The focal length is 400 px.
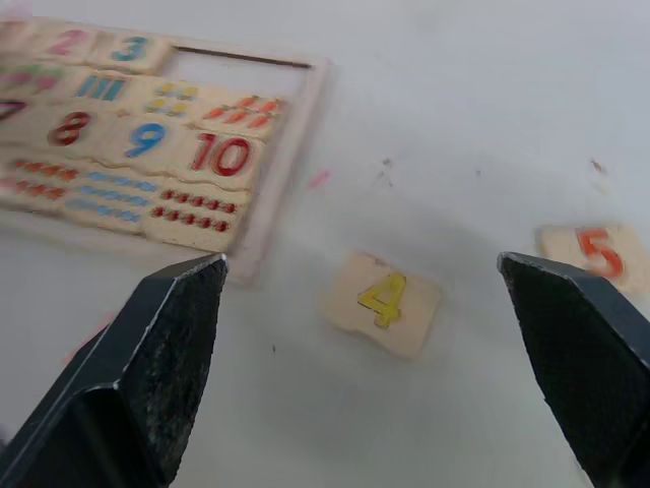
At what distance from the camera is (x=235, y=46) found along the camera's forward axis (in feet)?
0.699

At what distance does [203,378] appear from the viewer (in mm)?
84

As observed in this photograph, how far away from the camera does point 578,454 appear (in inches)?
2.79

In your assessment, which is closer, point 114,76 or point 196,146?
point 196,146

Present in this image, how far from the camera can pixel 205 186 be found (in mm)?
162

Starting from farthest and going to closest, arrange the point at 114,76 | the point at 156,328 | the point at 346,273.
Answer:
the point at 114,76 → the point at 346,273 → the point at 156,328

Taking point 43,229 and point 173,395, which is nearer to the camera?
point 173,395

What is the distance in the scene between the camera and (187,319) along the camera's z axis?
0.246 feet

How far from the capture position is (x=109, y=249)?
151 millimetres

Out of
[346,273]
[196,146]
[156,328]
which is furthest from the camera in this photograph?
[196,146]

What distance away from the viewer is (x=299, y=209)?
0.528ft

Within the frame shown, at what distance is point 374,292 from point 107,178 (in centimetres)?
12.0

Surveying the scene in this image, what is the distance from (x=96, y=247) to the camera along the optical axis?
0.499ft

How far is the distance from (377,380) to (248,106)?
13.3 cm

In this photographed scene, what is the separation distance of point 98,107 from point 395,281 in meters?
0.160

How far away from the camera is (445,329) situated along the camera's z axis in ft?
0.443

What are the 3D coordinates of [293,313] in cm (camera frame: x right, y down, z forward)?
(-1.1, 2.4, 13.9)

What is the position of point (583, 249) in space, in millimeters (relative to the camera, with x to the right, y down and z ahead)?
(97, 2, 147)

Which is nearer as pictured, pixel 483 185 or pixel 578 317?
pixel 578 317

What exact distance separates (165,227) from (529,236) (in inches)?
5.56

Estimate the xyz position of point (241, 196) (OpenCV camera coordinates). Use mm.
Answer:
(-33, -19, 159)

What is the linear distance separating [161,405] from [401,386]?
0.082 m
